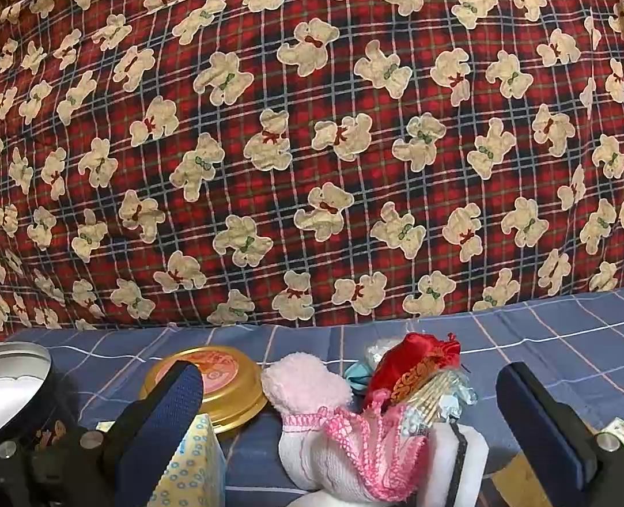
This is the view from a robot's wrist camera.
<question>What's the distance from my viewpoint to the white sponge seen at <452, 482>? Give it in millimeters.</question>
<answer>136 mm</answer>
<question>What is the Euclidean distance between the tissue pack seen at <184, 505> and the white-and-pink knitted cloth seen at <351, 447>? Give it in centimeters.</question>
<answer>9.2 cm</answer>
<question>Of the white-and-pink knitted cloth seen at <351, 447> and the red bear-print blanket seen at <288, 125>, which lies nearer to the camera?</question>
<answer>the white-and-pink knitted cloth</answer>
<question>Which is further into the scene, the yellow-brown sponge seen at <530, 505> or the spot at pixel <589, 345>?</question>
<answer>the spot at pixel <589, 345></answer>
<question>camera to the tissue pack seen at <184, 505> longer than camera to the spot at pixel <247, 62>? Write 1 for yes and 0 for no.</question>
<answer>0</answer>
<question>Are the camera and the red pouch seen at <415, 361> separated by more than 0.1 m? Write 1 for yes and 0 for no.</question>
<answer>1</answer>
